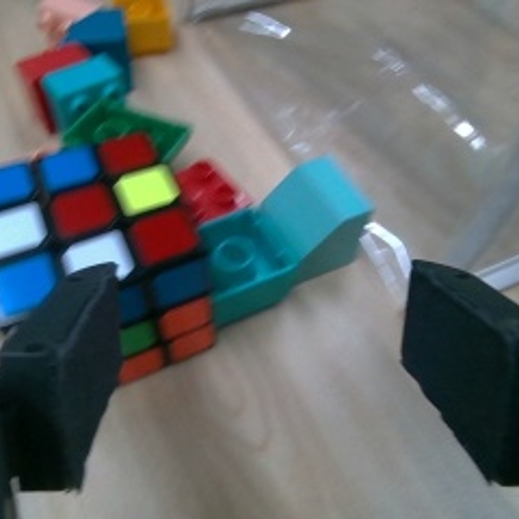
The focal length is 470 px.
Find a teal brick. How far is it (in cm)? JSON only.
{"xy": [284, 245], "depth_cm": 18.0}
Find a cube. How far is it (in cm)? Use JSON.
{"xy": [89, 232], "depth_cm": 13.2}
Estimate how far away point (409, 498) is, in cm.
14.1
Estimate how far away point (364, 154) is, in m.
0.23
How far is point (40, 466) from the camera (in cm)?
6.8
